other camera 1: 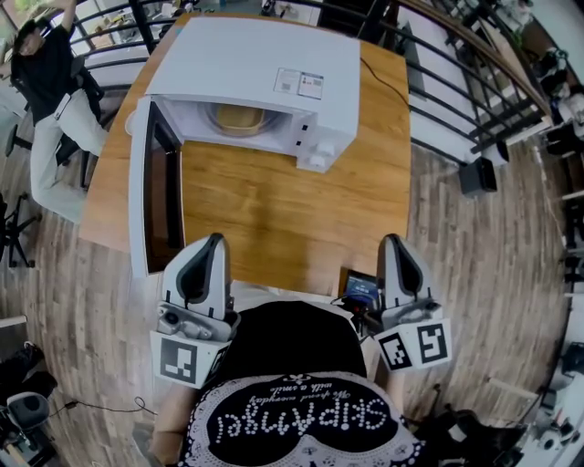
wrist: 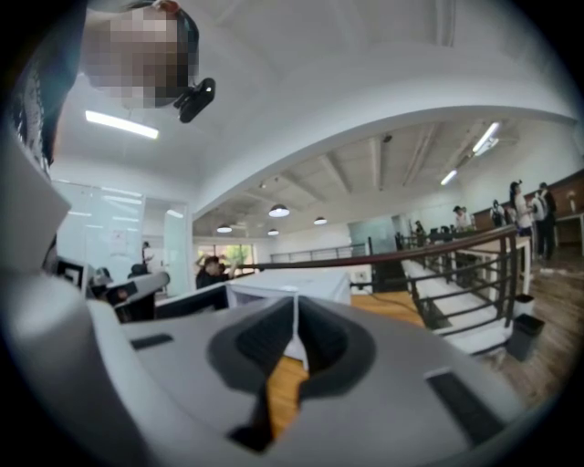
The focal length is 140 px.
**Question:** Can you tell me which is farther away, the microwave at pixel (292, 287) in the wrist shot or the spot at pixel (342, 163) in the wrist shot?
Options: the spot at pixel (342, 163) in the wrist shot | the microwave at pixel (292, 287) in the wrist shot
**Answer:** the spot at pixel (342, 163) in the wrist shot

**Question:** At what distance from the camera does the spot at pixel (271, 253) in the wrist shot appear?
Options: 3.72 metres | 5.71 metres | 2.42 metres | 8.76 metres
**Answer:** 5.71 metres

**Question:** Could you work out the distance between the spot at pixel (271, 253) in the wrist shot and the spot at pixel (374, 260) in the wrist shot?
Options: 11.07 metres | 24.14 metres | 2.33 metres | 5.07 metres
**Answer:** 5.07 metres

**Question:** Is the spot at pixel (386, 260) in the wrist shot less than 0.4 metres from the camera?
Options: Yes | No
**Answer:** No

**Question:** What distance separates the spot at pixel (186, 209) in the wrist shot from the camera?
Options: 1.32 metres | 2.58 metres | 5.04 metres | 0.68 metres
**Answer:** 2.58 metres

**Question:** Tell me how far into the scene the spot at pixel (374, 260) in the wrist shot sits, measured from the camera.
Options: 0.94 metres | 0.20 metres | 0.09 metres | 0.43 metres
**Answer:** 0.94 metres

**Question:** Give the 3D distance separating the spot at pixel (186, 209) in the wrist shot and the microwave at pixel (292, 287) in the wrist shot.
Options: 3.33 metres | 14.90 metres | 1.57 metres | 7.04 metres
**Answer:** 3.33 metres

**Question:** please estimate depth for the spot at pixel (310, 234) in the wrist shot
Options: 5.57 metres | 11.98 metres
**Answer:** 5.57 metres

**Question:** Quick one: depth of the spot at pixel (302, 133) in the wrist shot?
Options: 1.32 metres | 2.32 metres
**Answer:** 1.32 metres

